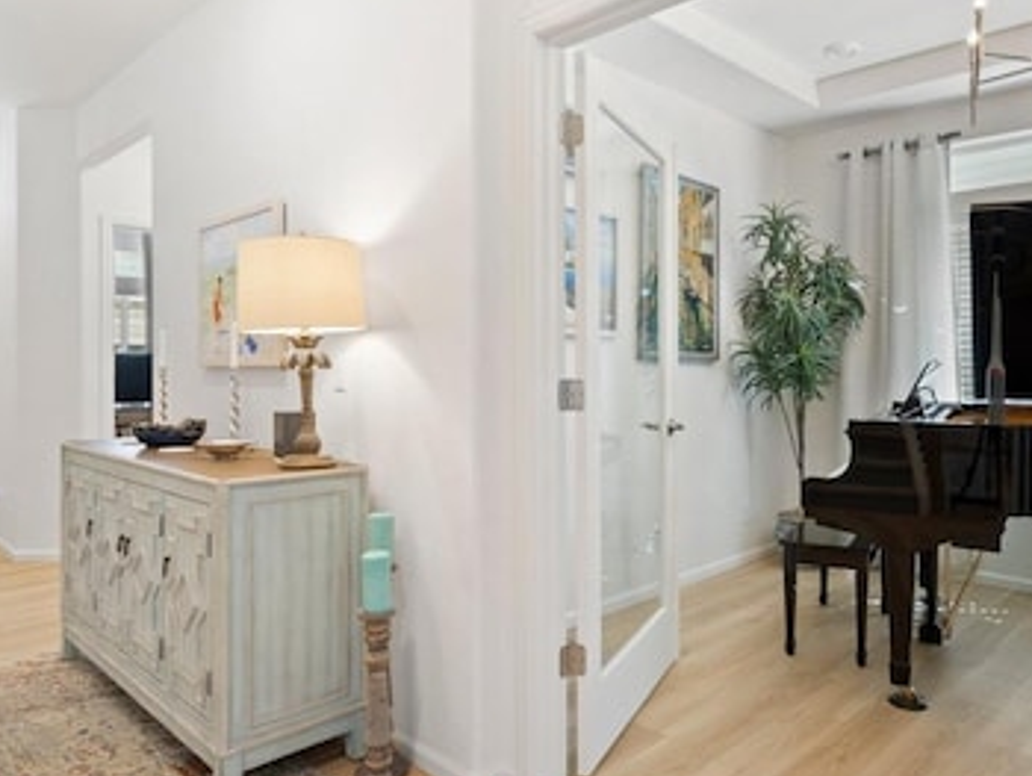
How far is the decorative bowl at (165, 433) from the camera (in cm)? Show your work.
Opposite edges: (134, 436), (206, 429)
Actual span ≈ 26.3 cm
Span in pixels = √((206 − 134)² + (436 − 429)²) = 72 px
Focal length ≈ 790 px
Depth = focal length × actual span / span in pixels = 790 × 26.3 / 72 = 288.6 cm
